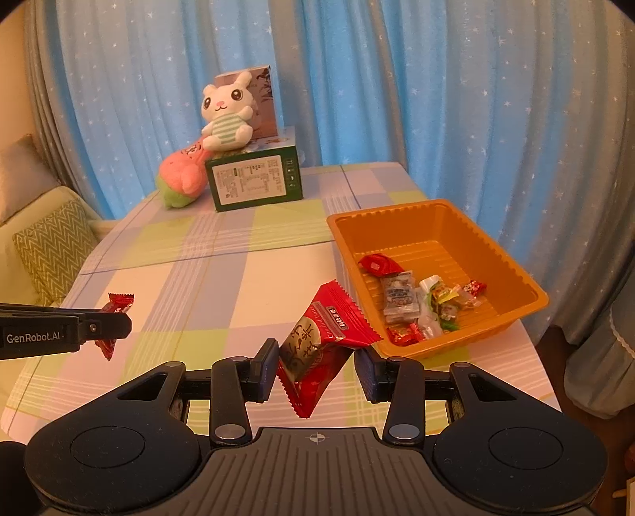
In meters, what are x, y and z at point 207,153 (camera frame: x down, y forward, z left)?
(-0.274, 0.707, 0.284)

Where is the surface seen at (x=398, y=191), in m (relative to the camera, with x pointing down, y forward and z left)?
(-0.155, 0.664, -0.186)

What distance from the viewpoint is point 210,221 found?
0.63 meters

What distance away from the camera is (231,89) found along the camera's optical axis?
0.57 m

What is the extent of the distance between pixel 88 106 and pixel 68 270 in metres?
0.77

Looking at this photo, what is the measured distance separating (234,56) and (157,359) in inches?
35.15

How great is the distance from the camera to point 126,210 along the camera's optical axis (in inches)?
51.22

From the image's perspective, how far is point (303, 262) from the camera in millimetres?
479

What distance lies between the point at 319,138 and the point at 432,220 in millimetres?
522

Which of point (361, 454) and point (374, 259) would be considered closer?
point (361, 454)

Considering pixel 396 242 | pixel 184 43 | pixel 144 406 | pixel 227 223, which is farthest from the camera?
pixel 184 43

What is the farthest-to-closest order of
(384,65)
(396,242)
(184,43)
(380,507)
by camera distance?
1. (184,43)
2. (384,65)
3. (396,242)
4. (380,507)

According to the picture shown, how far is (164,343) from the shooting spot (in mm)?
362

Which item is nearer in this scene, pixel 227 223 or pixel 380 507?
pixel 380 507

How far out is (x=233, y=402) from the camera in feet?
0.22

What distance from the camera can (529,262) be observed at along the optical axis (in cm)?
96.3

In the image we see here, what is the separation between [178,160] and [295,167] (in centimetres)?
31.7

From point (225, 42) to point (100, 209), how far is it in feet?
3.75

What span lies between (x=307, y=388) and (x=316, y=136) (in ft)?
2.72

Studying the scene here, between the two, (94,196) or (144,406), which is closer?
(144,406)

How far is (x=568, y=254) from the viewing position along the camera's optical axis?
80.1 centimetres

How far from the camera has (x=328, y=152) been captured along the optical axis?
3.030 ft

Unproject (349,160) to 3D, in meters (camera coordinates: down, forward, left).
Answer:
(-0.325, 0.956, -0.106)
